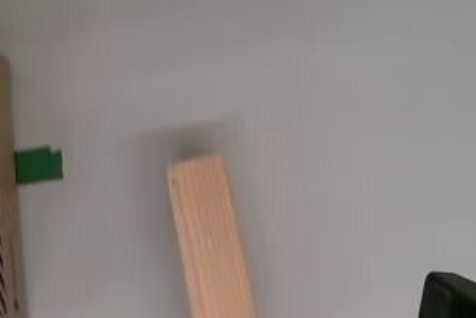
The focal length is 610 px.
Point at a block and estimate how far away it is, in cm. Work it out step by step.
Position in the image: (223, 315)
Edges: (185, 271), (244, 260)
Size in the image = √((244 − 185)² + (271 − 260)²) = 60 px
Real size ≈ 3.5 cm
Depth = focal length × real size ÷ size in the image = 610 × 3.5 ÷ 60 = 35.6 cm
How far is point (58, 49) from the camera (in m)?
0.454
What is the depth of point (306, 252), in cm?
41.2
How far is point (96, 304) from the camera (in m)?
0.428
